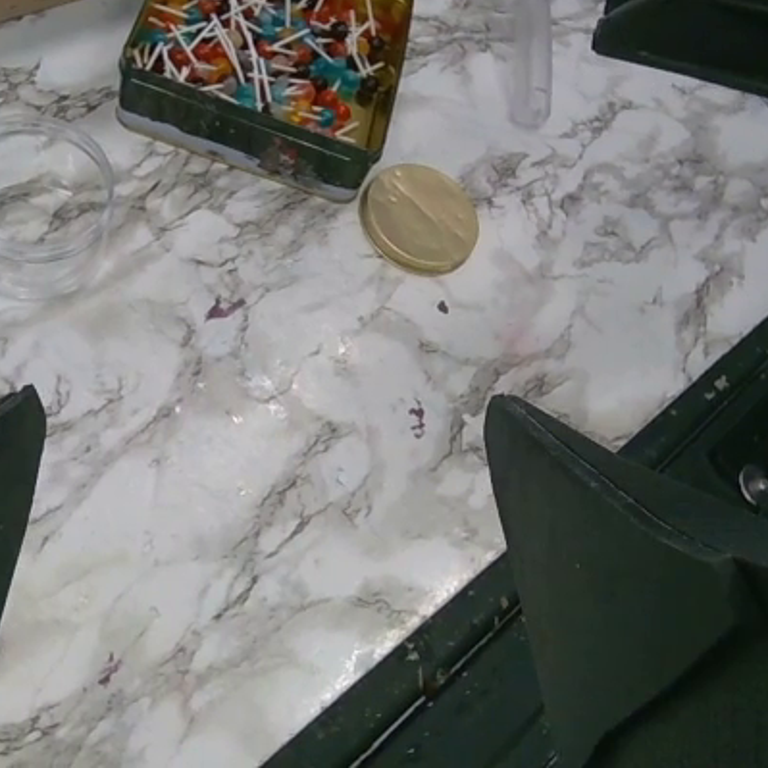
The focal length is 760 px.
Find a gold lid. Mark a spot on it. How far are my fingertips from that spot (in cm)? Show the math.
Where the fingertips would meet: at (262, 411), depth: about 14.9 cm
Gold lid: at (416, 214), depth: about 51.3 cm
Ahead = object depth - fingertip depth = 51.3 - 14.9 = 36.4 cm
Right of the fingertips: about 8.8 cm
Down from the fingertips: about -8.7 cm
Straight-line distance = sqrt(ahead^2 + right^2 + down^2) = sqrt(36.4^2 + 8.8^2 + (-8.7)^2) = 38.4 cm
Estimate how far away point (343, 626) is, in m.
0.39
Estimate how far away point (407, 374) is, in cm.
46.8
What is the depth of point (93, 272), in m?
0.44
